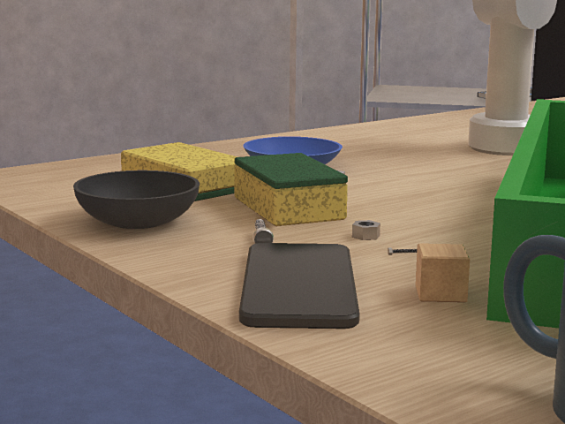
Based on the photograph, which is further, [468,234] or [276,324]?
[468,234]

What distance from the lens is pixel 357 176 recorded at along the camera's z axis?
3.187 ft

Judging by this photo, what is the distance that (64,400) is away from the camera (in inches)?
90.67

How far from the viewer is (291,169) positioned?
0.831 m

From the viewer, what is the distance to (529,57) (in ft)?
3.494

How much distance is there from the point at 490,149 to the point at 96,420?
139.8 centimetres

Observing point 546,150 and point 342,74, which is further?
point 342,74

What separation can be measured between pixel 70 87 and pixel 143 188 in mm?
3253

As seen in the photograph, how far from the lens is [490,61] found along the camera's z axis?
1.077 metres

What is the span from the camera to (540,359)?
0.549 meters

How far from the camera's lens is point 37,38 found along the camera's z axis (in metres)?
3.957

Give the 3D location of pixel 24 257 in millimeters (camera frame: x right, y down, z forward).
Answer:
(-844, 149, 3325)

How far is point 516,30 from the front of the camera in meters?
1.051

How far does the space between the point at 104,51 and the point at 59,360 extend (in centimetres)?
171.7

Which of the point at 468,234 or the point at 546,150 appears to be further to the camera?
the point at 546,150

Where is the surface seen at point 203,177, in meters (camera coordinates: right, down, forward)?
(-0.068, -0.029, 0.871)

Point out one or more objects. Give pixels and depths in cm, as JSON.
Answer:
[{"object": "phone", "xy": [298, 287], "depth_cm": 63.4}, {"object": "bowl", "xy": [136, 188], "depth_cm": 84.3}]

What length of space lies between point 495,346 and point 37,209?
1.406ft
